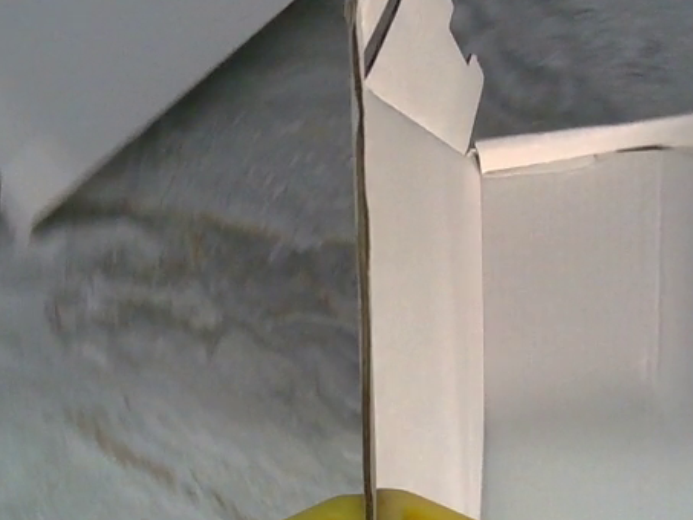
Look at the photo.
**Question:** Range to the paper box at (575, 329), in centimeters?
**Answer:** 24.3

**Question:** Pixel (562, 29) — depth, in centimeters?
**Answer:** 24.2

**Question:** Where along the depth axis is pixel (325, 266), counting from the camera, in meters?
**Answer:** 0.274

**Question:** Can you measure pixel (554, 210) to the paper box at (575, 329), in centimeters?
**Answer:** 5.0

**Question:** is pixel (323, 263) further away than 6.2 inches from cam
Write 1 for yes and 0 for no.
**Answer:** 1

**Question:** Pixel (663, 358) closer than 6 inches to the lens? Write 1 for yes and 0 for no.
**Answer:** 0

